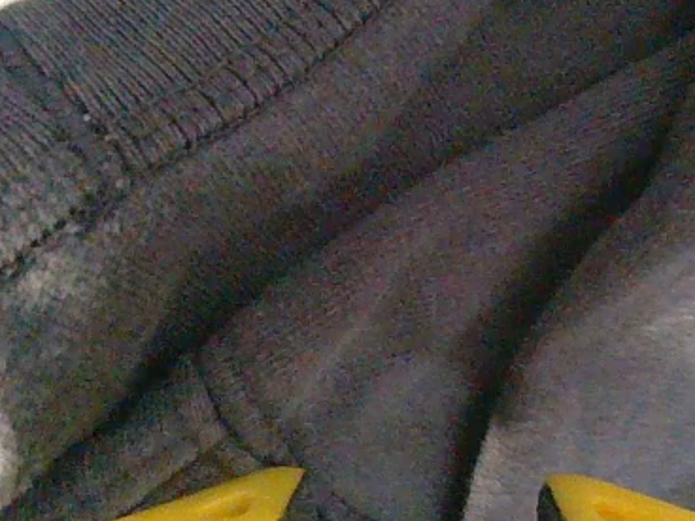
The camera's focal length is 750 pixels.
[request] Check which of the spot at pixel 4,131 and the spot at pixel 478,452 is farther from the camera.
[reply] The spot at pixel 478,452.
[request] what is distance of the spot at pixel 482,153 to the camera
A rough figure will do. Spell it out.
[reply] Ninety-seven millimetres.
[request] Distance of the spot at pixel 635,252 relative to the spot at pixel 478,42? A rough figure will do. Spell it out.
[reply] Thirty-six millimetres.
